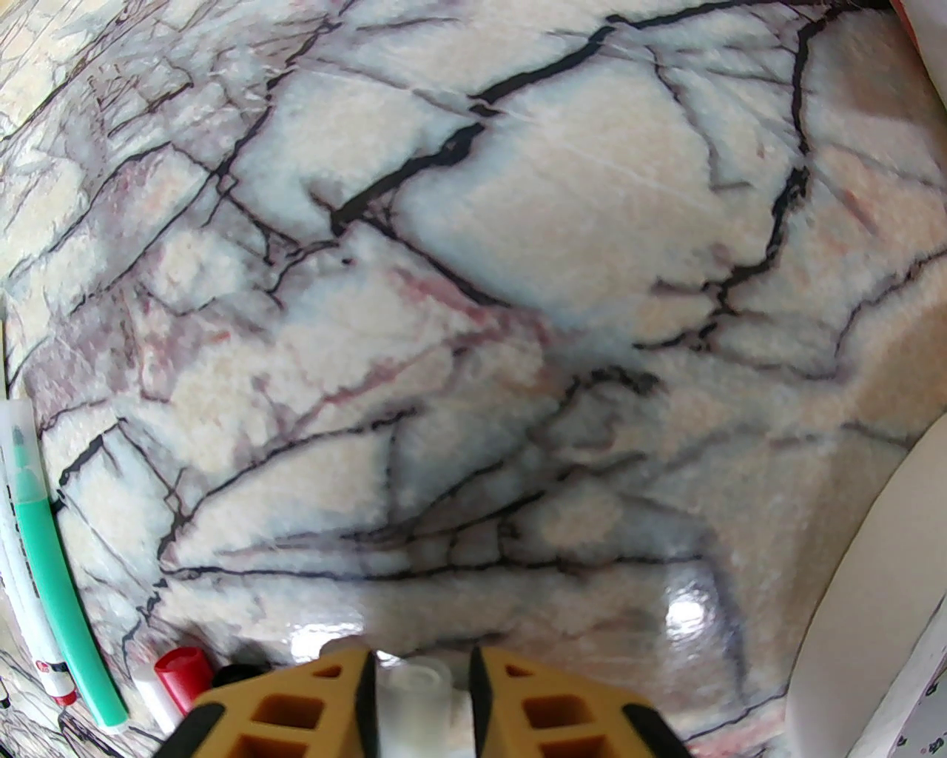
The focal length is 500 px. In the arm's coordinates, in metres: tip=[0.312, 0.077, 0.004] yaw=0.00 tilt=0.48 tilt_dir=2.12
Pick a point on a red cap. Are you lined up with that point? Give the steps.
Red cap: at (186, 675)
Going straight down, the gripper lands at: (445, 618)
Error right in the image ≈ -0.067 m
Error up in the image ≈ -0.028 m
Image right, in the arm's axes = (cos(yaw), sin(yaw)) = (cos(0.00), sin(0.00)) = (1.000, 0.000)
Image up, in the arm's axes = (-sin(yaw), cos(yaw)) = (0.000, 1.000)
Move = error right · image right + error up · image up = -0.067 · (1.000, 0.000) + (-0.028) · (0.000, 1.000) = (-0.067, -0.028) m
Target = tip + move = (0.312, 0.077) + (-0.067, -0.028) = (0.245, 0.049) m
Distance to move = √((-0.067)² + (-0.028)²) = 0.073 m
Lined up (within 0.02 m)? 0.073 ≥ 0.02, so no
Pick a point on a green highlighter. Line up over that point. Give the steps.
Green highlighter: at (18, 432)
Going straight down, the gripper lands at: (445, 618)
Error right in the image ≈ -0.147 m
Error up in the image ≈ 0.031 m
Image right, in the arm's axes = (cos(yaw), sin(yaw)) = (cos(0.00), sin(0.00)) = (1.000, 0.000)
Image up, in the arm's axes = (-sin(yaw), cos(yaw)) = (0.000, 1.000)
Move = error right · image right + error up · image up = -0.147 · (1.000, 0.000) + 0.031 · (0.000, 1.000) = (-0.147, 0.031) m
Target = tip + move = (0.312, 0.077) + (-0.147, 0.031) = (0.165, 0.108) m
Distance to move = √((-0.147)² + 0.031²) = 0.150 m
Already lined up (within 0.02 m)? 0.150 ≥ 0.02, so no
